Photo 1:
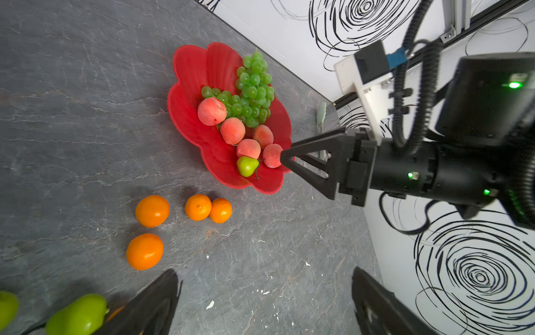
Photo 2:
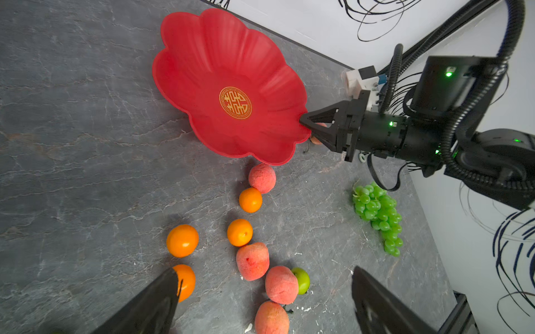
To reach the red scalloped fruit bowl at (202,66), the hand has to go left.
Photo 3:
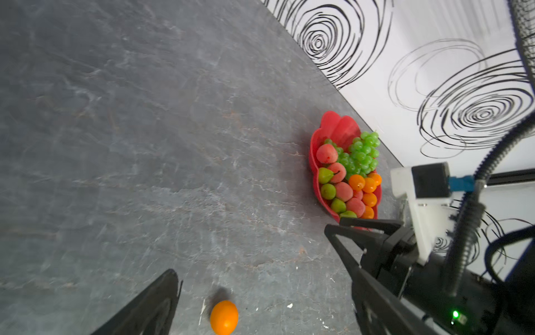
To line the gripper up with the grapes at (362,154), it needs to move 8.5 inches to the right.
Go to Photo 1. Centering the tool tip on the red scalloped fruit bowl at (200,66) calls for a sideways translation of 4.1 inches to the left.
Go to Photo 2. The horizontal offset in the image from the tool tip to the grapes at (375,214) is 9.4 inches to the right.
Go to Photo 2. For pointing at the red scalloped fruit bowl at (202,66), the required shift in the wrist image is up.
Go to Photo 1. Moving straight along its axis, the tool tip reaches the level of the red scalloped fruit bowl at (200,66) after 10.9 inches.
